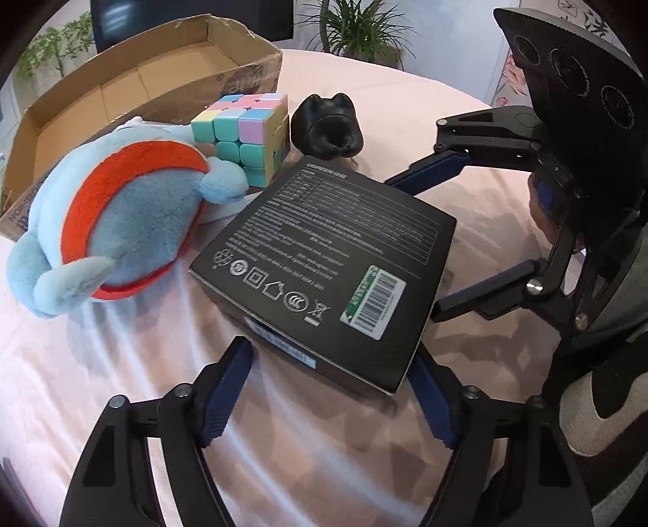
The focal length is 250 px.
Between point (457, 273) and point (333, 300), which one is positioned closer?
point (333, 300)

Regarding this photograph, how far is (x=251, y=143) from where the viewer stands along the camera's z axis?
5.78 inches

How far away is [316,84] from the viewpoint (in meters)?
0.342

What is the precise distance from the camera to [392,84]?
37.7 cm

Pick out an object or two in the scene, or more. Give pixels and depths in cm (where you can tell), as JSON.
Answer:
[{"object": "pink-clothed counter", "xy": [121, 384]}, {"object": "barcode sticker", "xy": [374, 302], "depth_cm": 9.5}, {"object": "flat black cardboard product box", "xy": [328, 259], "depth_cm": 10.4}, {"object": "red band", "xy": [79, 215]}, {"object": "pastel-coloured puzzle cube", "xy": [247, 134], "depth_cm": 14.2}]

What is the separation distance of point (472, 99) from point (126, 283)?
66.4 centimetres

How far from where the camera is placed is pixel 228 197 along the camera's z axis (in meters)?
0.133

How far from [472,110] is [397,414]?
517 mm

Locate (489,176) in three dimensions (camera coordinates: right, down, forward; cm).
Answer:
(17.9, -10.3, 21.3)

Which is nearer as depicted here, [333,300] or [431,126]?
[333,300]

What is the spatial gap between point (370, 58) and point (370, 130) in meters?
1.327

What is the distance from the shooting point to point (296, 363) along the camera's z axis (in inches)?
4.44

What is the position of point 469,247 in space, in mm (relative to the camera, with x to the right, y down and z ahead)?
(104, -18, 158)

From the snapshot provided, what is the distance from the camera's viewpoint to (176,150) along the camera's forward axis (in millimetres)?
110

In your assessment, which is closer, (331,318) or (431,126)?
(331,318)

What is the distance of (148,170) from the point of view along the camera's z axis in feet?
0.304

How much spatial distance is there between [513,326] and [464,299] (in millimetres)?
70

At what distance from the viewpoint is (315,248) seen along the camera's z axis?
10.6cm
